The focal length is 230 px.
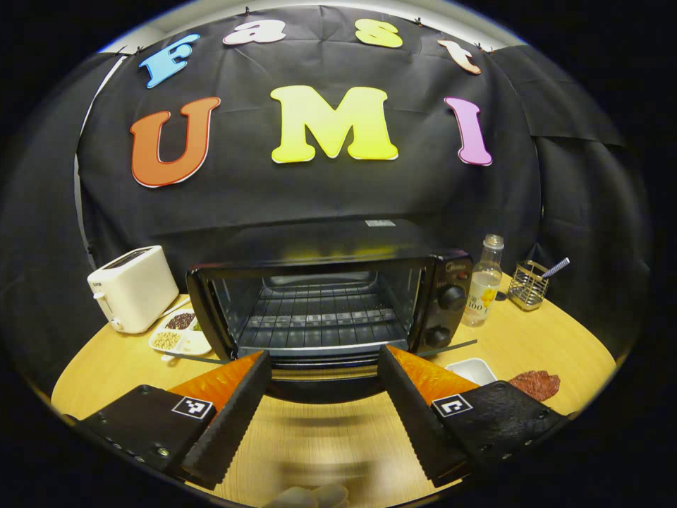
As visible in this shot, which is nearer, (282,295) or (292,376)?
(292,376)

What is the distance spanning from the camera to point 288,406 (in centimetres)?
21.4

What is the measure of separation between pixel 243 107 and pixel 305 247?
0.51 m

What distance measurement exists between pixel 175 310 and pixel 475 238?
2.844ft

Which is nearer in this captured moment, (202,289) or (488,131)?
(202,289)

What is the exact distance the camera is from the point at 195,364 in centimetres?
26.1

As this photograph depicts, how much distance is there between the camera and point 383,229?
1.074ft

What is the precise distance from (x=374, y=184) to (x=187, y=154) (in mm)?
505

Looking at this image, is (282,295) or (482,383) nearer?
(482,383)

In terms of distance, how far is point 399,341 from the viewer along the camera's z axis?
0.28 meters

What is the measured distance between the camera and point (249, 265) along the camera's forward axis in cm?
20.7

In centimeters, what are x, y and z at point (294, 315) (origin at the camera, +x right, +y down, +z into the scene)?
(-7.1, 11.4, 34.7)

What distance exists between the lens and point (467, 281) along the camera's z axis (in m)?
0.22

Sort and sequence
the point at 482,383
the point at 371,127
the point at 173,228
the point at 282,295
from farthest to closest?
1. the point at 371,127
2. the point at 173,228
3. the point at 282,295
4. the point at 482,383

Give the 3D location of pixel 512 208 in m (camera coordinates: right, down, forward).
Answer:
(0.635, -0.190, 0.623)

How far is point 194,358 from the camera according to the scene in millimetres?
269

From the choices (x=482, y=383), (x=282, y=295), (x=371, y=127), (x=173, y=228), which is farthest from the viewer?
(x=371, y=127)

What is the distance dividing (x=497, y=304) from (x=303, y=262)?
0.44m

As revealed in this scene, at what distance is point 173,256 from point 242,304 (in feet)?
1.17

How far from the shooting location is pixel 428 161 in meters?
0.56

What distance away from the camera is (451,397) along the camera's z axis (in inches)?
2.70

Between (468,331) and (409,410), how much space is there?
33.2cm

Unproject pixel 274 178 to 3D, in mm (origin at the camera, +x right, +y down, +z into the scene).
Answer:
(-157, -214, 517)
